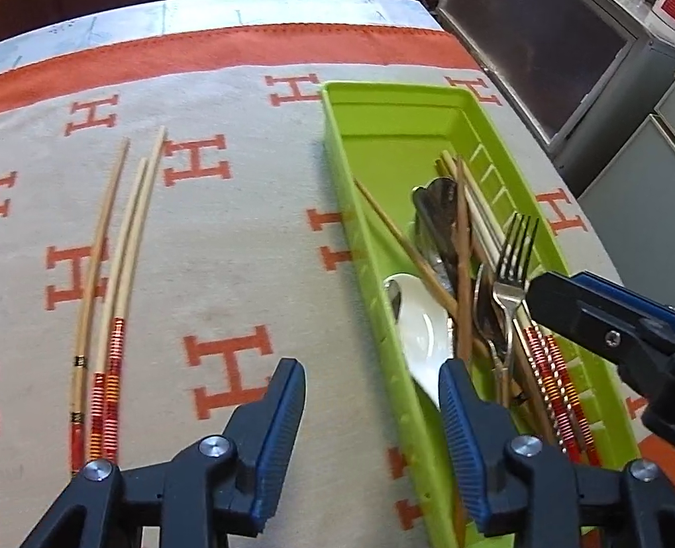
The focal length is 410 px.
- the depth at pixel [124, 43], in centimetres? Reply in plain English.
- Pixel [124, 43] appears at a camera distance of 32.3 cm.
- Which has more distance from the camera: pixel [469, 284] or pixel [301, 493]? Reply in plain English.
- Looking at pixel [301, 493] and pixel [469, 284], the one further back is pixel [469, 284].
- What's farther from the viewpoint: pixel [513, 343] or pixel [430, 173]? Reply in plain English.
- When pixel [513, 343] and pixel [430, 173] are compared by camera distance, the farther is pixel [430, 173].
